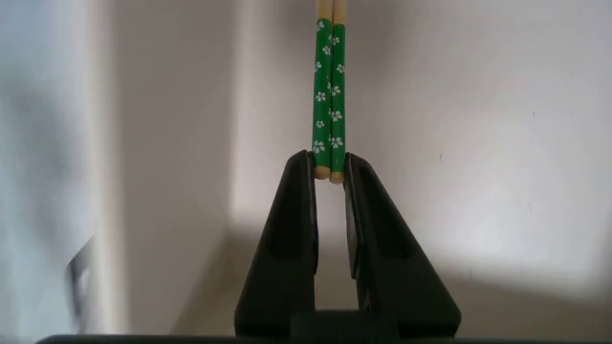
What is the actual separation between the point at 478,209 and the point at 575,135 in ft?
0.264

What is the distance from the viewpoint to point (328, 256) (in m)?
0.266

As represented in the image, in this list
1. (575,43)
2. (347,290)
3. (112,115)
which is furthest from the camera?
(347,290)

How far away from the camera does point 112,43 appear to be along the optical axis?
0.438ft

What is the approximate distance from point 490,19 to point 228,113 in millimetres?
195

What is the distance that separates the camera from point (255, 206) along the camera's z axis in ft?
0.926

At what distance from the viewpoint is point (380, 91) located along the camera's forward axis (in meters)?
0.231

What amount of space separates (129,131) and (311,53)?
5.46 inches

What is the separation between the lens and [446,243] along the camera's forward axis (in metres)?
0.258

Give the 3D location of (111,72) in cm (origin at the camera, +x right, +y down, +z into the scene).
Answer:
(-8.4, -4.3, 13.4)

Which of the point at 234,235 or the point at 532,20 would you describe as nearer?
the point at 532,20

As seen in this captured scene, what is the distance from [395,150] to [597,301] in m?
0.201

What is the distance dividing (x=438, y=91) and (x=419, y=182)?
7.1 cm

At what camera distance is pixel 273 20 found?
0.227 meters

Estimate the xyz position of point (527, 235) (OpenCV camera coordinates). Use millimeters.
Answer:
(173, 50, 243)

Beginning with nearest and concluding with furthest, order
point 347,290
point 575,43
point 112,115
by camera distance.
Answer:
point 112,115, point 575,43, point 347,290

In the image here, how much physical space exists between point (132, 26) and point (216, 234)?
17.4 cm

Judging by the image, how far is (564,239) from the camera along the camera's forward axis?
23.7 centimetres

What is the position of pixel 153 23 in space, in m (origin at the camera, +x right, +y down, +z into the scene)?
(-0.076, -0.074, 0.155)

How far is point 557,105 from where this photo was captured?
0.211 meters

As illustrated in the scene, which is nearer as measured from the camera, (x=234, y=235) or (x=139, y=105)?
(x=139, y=105)

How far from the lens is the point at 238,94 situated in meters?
0.246

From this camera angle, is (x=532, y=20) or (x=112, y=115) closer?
(x=112, y=115)
